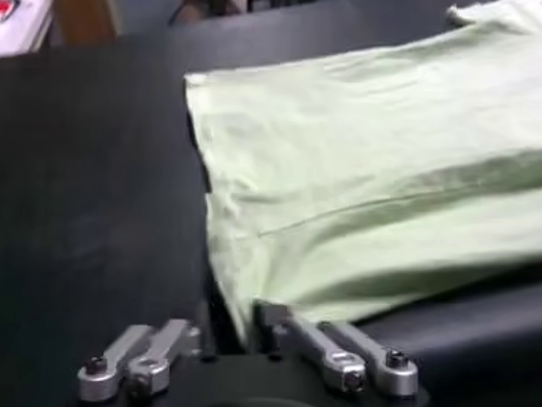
Need depth of the surface at x=453, y=135 from the camera. Round it.
36 cm
Now determine: the surface at x=111, y=80 or the surface at x=446, y=119, which is farther from the camera?
the surface at x=111, y=80
How far does the surface at x=244, y=159 lie from the point of view of this shot? Round it.
35 cm
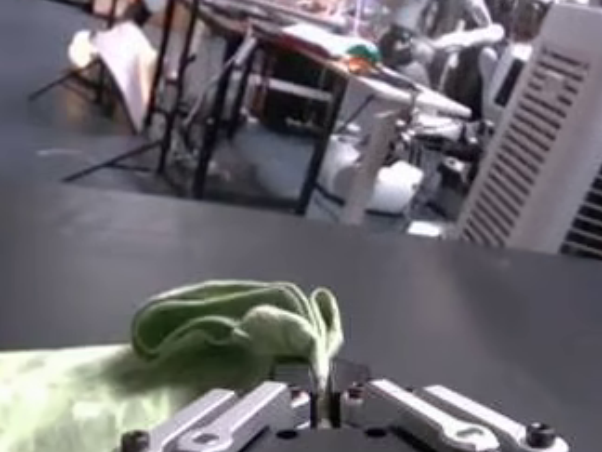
Need depth of the surface at x=298, y=218 from the camera. Round it.
67 cm
Now determine: the surface at x=188, y=188 or the surface at x=487, y=240, which is farther from the camera?
the surface at x=188, y=188
How far does the surface at x=274, y=151 lie from the point of view of this shot? Round it.
360 cm
